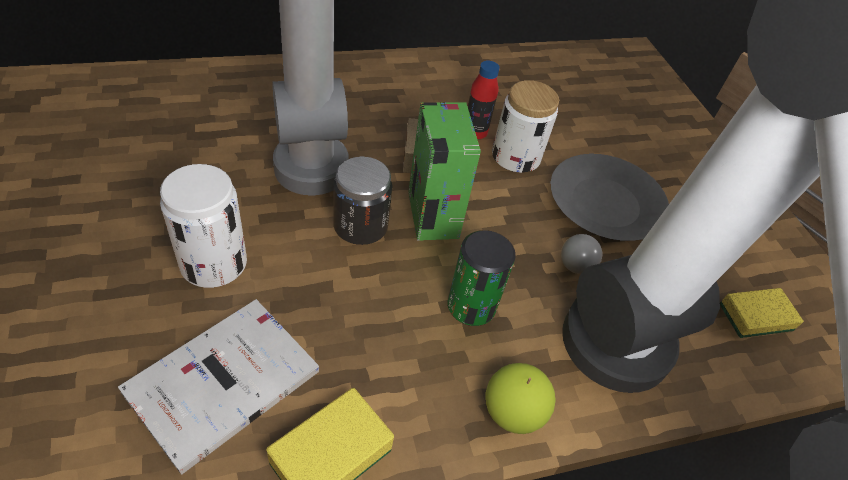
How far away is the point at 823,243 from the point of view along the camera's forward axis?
1778 mm

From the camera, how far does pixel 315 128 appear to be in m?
0.850

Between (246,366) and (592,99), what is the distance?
0.801 metres

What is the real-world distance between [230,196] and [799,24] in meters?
0.576

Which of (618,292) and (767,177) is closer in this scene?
(767,177)

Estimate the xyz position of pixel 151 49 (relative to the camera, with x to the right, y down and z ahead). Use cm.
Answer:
(-102.4, -71.6, 234.7)

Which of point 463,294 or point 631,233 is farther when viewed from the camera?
point 631,233

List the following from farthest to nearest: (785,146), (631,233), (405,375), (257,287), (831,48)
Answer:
(631,233) → (257,287) → (405,375) → (785,146) → (831,48)

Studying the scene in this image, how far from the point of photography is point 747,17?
3059 mm

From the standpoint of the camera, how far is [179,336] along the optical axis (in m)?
0.757

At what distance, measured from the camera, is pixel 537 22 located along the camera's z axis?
279.8 centimetres

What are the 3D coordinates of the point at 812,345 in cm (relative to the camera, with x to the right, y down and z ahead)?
(53.5, 14.5, 85.9)

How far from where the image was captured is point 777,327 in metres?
0.849

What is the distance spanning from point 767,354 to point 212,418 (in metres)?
0.713

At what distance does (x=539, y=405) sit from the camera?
0.681 metres

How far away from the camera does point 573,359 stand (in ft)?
2.595

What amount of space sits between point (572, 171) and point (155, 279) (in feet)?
2.117
